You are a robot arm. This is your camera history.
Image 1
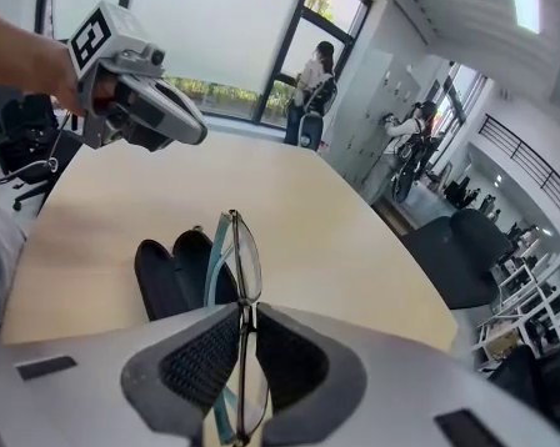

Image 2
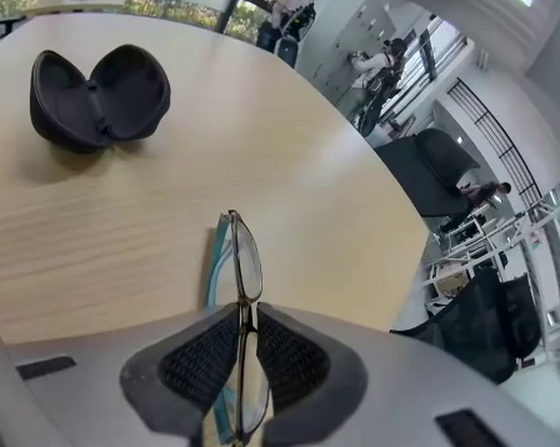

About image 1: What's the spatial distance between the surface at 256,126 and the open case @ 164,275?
Close to 96.2 inches.
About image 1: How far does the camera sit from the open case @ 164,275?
That's 9.3 inches.
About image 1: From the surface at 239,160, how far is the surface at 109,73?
About 19.8 inches apart.
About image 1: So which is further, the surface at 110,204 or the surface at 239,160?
The farther one is the surface at 239,160.
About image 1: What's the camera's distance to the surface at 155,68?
The surface at 155,68 sits about 6.1 inches away.
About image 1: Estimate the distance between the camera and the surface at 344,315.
Close to 13.6 inches.
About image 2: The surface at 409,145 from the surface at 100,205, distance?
Just about 42.9 inches.
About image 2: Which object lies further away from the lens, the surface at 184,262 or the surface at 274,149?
I think the surface at 274,149.
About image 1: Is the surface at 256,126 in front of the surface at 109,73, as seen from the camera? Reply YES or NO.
NO
